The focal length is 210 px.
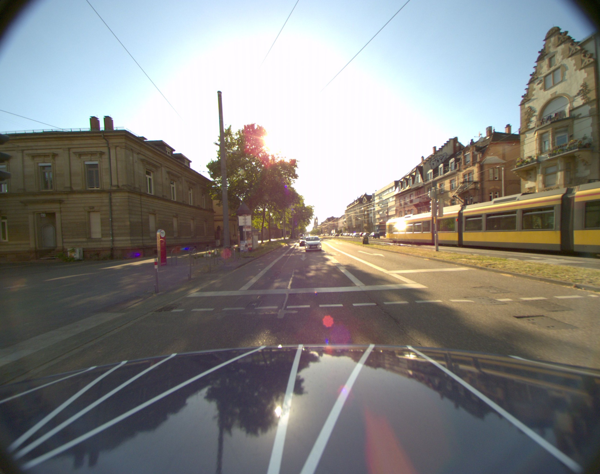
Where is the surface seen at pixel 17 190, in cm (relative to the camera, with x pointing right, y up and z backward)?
(-2227, 385, -1653)

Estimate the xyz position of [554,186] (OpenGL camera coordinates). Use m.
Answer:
(25.44, 5.29, -21.19)

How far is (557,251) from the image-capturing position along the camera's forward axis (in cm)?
1022

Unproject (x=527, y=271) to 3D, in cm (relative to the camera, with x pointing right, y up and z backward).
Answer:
(745, -104, -694)

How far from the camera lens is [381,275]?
8.00m

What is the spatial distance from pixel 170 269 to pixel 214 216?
22.2 metres

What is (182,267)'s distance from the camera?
1177 centimetres

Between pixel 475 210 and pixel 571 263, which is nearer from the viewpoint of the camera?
pixel 571 263

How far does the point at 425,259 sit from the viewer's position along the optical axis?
35.8 ft

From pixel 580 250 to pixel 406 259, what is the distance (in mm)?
6984

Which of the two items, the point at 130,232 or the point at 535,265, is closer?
the point at 535,265

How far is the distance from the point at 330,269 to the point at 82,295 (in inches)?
355

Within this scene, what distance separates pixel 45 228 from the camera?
17.2 meters

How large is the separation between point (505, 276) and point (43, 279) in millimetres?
18186

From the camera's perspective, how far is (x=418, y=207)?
48983mm

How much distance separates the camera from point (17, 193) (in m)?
16.4

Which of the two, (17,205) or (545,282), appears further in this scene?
(17,205)

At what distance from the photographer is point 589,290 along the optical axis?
4.86 meters

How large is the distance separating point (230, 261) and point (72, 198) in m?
14.2

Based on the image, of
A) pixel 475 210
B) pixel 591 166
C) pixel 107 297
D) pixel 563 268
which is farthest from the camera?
pixel 591 166

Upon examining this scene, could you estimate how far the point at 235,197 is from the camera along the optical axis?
2711 centimetres

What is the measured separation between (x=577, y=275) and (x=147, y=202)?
2501cm

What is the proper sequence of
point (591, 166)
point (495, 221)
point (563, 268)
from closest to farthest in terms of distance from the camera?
point (563, 268) < point (495, 221) < point (591, 166)
